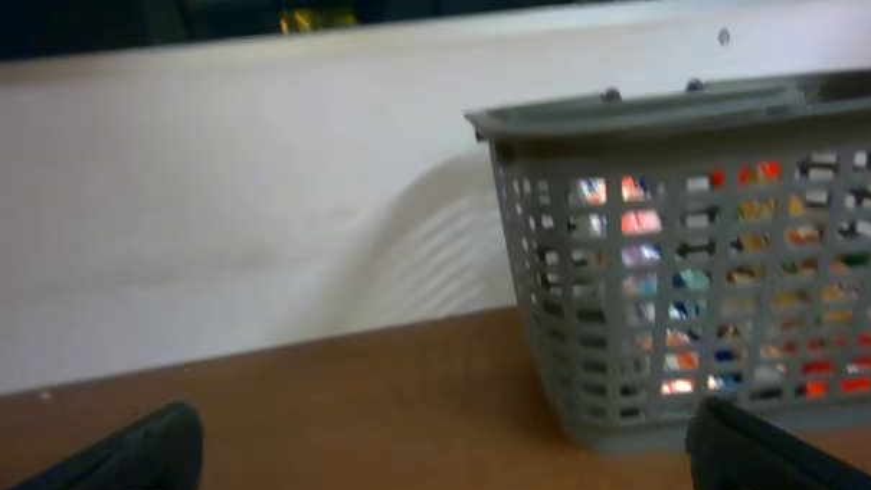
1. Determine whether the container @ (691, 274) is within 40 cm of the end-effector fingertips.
yes
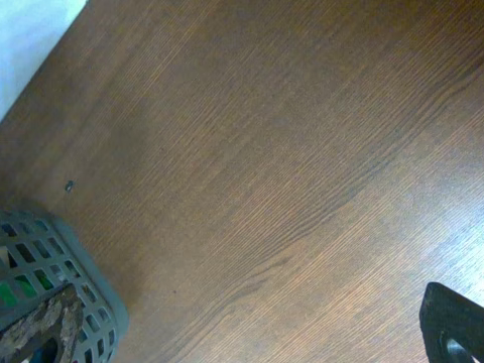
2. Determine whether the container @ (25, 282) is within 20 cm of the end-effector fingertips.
no
